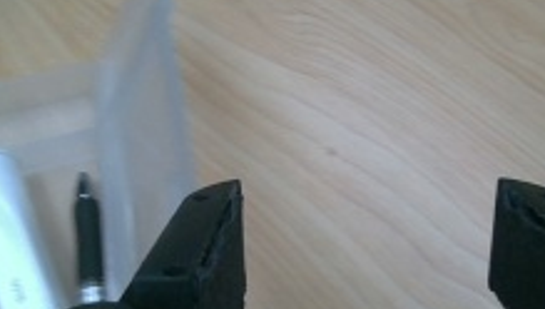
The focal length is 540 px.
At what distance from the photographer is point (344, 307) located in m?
0.21

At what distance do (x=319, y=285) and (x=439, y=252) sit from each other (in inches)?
1.98

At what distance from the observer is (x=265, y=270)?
219mm

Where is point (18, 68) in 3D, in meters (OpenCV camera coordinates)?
(-0.133, -0.045, 0.302)

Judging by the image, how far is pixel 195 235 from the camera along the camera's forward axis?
0.08 meters

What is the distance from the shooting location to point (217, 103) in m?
0.27

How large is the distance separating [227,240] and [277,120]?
0.18 meters

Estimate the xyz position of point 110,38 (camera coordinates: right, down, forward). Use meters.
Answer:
(-0.084, -0.061, 0.297)

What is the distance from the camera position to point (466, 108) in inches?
9.91

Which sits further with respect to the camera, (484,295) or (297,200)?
(297,200)

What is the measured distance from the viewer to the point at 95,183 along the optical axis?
0.834 feet

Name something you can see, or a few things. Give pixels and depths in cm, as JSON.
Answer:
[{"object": "white cylindrical tube", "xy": [8, 245], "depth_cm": 22.7}, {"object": "slim dark pen-like stick", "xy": [88, 240], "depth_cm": 22.8}]

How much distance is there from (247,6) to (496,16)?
5.35 inches

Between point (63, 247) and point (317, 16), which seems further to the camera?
point (317, 16)

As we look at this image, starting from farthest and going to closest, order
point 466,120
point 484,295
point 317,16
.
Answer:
point 317,16, point 466,120, point 484,295

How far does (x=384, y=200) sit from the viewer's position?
0.23 meters

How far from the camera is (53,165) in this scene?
26.2 cm

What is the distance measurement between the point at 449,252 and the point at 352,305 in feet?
0.15
